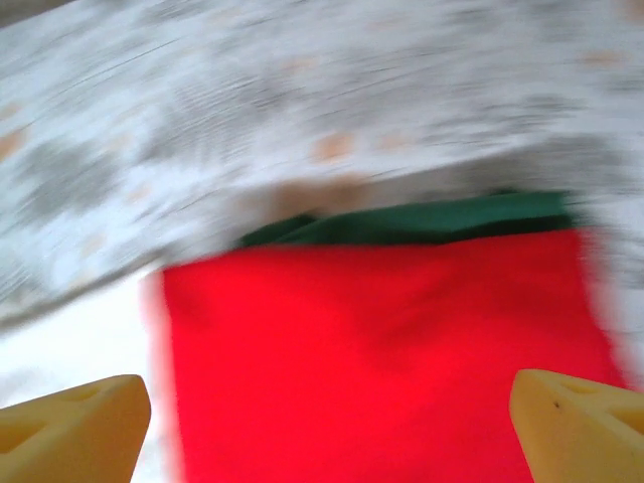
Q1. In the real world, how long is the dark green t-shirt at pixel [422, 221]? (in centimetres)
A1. About 22.8 cm.

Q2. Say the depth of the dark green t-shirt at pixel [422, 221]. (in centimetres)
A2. About 24.5 cm.

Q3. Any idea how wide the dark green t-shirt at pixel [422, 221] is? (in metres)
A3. About 0.025 m.

